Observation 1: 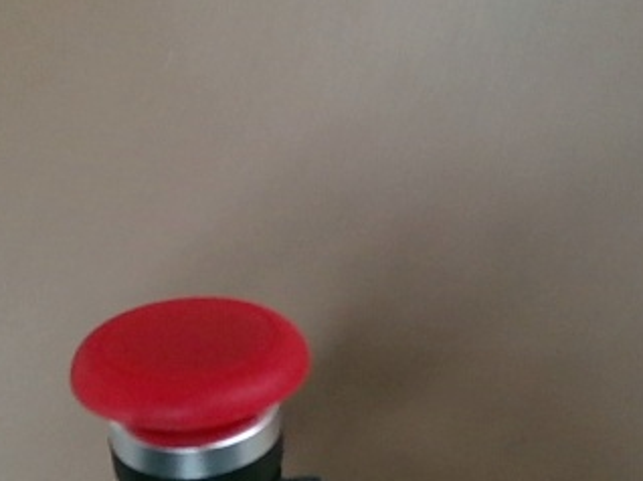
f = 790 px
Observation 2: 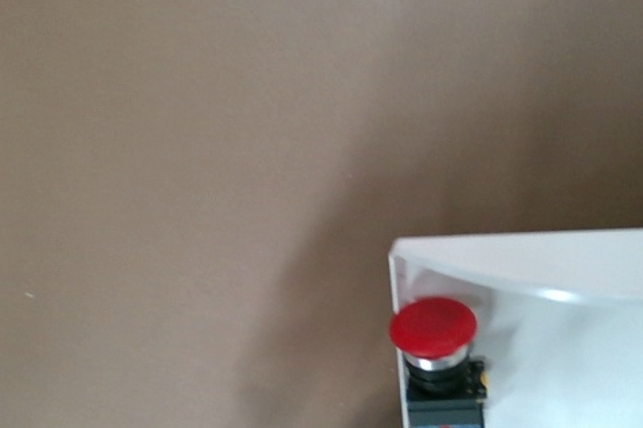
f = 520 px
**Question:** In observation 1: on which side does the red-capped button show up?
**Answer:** Left

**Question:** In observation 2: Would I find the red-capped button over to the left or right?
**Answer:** Right

